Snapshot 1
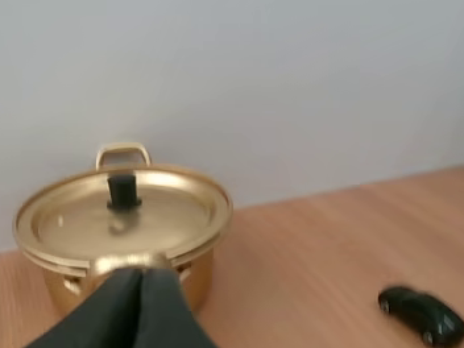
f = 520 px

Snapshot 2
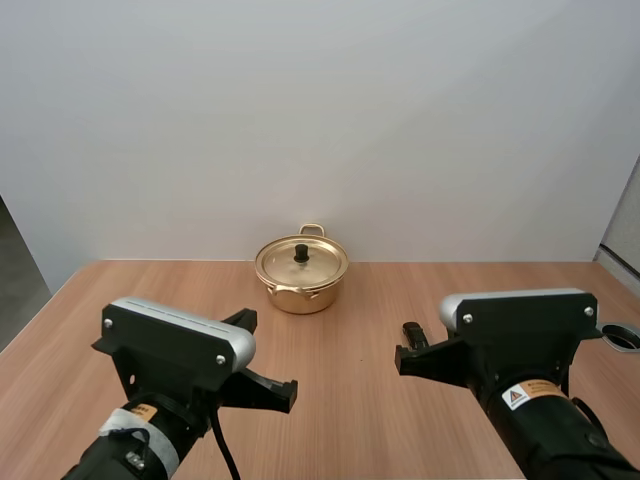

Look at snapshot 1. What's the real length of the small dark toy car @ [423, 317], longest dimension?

I'd put the small dark toy car @ [423, 317] at 6.2 cm.

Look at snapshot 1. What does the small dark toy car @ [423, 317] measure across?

I'd estimate 3.0 cm.

